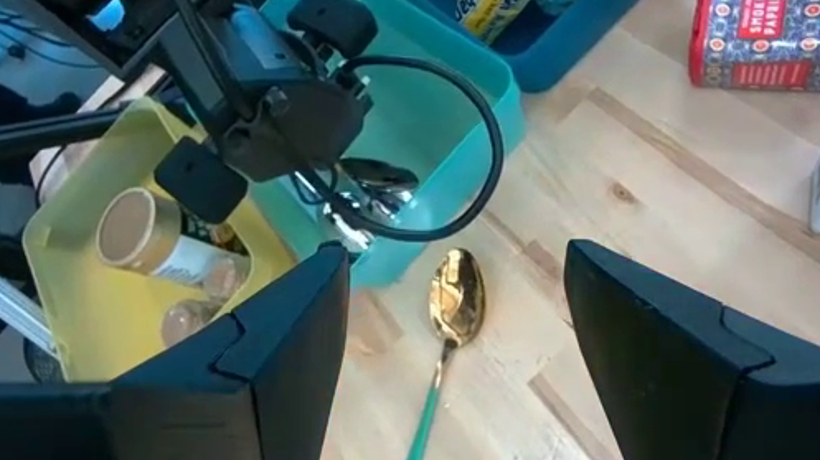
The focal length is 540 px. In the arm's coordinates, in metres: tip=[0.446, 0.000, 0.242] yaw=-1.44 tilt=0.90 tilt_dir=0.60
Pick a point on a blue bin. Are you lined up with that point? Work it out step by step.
Blue bin: at (543, 42)
Where the gripper would land if lowered vertically: (646, 366)
Gap right in the picture ≈ -0.022 m
Gap up in the picture ≈ 0.191 m
Picture right, in the arm's axes = (cos(yaw), sin(yaw)) = (cos(-1.44), sin(-1.44)) = (0.130, -0.991)
Picture up, in the arm's axes = (-sin(yaw), cos(yaw)) = (0.991, 0.130)
Move = gap right * picture right + gap up * picture up = -0.022 * (0.130, -0.991) + 0.191 * (0.991, 0.130) = (0.186, 0.047) m
New position = tip + move = (0.446, 0.000) + (0.186, 0.047) = (0.632, 0.047) m
Length of the move = sqrt(0.186^2 + 0.047^2) = 0.192 m
Lined up (within 0.02 m)? 0.192 >= 0.02, so no
